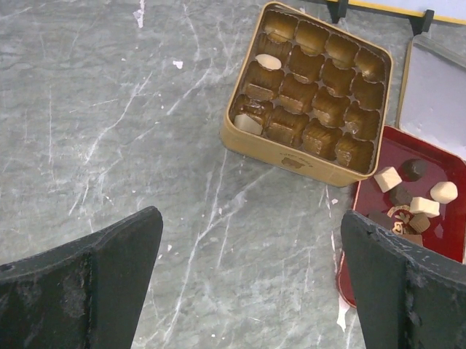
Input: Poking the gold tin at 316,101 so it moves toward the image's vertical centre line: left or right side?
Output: right
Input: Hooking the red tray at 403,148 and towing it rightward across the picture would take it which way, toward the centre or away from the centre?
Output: away from the centre
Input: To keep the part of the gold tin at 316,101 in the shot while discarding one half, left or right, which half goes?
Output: left
